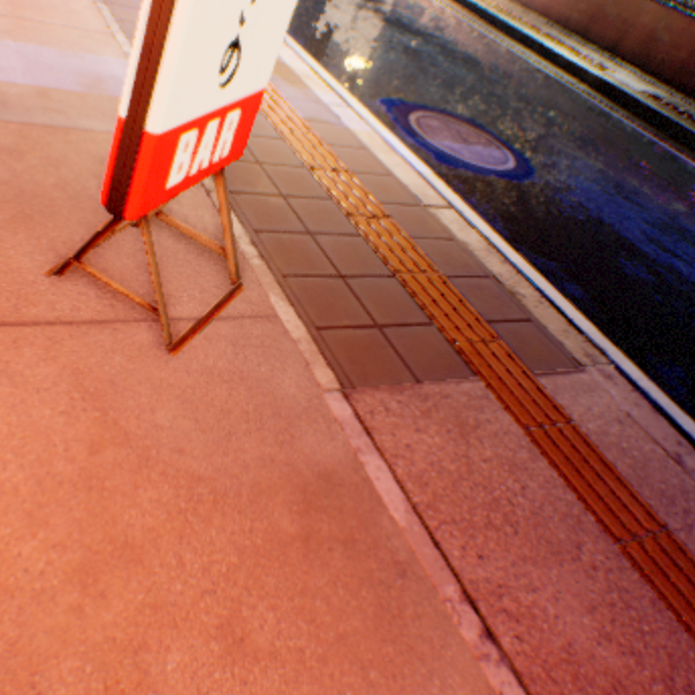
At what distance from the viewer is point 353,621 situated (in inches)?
73.5

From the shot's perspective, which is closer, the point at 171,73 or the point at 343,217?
the point at 171,73

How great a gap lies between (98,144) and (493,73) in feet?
23.2

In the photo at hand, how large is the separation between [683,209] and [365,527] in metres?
6.25

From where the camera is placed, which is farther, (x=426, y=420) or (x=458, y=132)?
(x=458, y=132)

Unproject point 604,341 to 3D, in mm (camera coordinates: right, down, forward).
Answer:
(1474, -62, 4216)

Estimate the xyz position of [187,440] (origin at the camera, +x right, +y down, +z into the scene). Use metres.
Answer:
(-0.52, 0.29, 2.04)

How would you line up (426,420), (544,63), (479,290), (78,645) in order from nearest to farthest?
(78,645)
(426,420)
(479,290)
(544,63)

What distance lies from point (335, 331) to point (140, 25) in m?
1.52

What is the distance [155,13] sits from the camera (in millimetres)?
1533

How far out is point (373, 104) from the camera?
6.02 meters

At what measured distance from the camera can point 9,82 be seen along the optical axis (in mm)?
3226

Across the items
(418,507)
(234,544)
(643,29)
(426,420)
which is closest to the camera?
(234,544)

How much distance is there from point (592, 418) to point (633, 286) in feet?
7.44

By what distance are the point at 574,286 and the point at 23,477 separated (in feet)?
12.6

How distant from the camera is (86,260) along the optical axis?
244 centimetres

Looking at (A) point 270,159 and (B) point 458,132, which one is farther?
(B) point 458,132

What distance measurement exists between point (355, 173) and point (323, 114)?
2.86 feet

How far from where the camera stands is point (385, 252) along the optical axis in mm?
3490

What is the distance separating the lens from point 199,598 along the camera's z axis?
170 centimetres

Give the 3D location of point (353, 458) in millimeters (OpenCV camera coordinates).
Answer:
(0, 372, 2303)

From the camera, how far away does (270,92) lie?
15.2ft

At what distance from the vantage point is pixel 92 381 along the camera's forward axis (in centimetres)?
203
